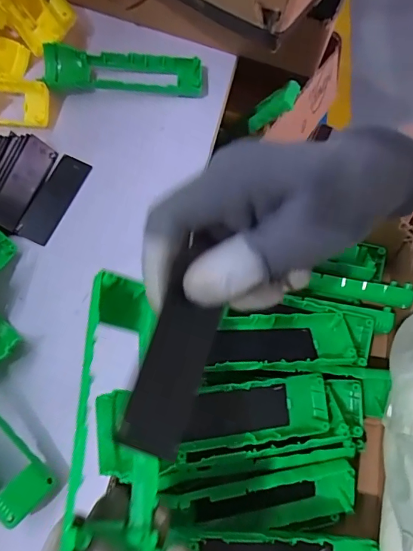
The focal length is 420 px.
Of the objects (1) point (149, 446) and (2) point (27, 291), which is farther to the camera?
(2) point (27, 291)

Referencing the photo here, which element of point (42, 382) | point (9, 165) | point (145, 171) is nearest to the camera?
point (42, 382)

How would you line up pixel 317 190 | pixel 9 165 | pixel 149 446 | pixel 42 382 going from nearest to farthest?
pixel 317 190 → pixel 149 446 → pixel 42 382 → pixel 9 165

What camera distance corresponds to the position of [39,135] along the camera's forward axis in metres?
0.407

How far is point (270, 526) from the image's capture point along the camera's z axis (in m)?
0.313

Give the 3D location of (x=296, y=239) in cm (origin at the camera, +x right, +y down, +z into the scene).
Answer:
(3.6, -1.4, 16.8)

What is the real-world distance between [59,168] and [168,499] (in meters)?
0.301

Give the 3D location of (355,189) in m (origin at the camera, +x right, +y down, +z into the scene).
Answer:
(0.065, -0.038, 0.184)

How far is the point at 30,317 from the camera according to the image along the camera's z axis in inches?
13.89

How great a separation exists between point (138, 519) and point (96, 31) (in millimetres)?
481

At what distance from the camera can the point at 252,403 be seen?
319mm

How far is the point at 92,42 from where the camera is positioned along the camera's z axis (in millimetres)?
474

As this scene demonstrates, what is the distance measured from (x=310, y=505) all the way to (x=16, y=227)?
0.334m

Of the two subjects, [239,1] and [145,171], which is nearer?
[239,1]

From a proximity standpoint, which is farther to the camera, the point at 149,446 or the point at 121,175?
the point at 121,175

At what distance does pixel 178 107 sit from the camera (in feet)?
1.443

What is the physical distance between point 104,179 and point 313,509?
0.335 meters

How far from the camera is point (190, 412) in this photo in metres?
0.314

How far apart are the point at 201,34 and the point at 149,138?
0.127 metres

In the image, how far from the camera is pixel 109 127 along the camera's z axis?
1.342 feet

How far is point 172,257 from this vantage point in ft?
0.568

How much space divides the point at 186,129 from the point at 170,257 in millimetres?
304

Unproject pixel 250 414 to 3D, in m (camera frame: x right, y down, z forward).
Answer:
(0.033, 0.105, 0.317)
